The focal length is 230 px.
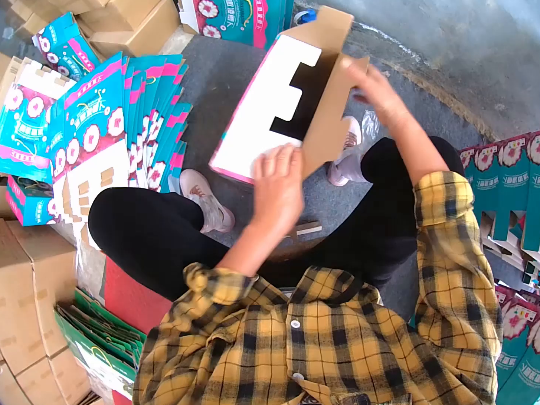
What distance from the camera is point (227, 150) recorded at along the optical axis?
38.3 centimetres

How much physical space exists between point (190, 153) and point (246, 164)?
1.521ft

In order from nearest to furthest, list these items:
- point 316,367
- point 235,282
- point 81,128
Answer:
point 316,367 → point 235,282 → point 81,128

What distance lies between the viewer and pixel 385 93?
0.861 feet

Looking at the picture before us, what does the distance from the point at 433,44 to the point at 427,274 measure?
0.78 metres

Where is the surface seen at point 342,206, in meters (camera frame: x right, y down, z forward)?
(0.241, 0.013, 0.738)

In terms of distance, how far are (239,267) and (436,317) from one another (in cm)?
27.6

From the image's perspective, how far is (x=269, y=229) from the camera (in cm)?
32.7

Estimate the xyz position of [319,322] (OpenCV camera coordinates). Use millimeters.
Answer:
(62, 156, 259)

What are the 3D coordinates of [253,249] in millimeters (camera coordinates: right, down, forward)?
(-25, 69, 325)

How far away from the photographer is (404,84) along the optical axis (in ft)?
2.40

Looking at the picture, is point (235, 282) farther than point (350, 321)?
Yes

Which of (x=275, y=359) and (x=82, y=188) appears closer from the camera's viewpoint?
(x=275, y=359)

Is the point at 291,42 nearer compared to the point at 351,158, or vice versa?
the point at 291,42

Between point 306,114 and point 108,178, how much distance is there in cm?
60.9

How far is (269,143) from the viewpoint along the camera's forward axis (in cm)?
38.2

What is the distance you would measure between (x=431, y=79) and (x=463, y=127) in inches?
10.95

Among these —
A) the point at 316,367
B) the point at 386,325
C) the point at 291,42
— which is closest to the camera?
the point at 316,367

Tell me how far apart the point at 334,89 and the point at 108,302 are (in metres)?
1.13

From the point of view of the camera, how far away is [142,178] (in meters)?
0.61

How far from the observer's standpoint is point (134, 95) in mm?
579

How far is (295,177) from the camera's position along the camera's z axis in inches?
13.44

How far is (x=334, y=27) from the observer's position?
1.104 ft
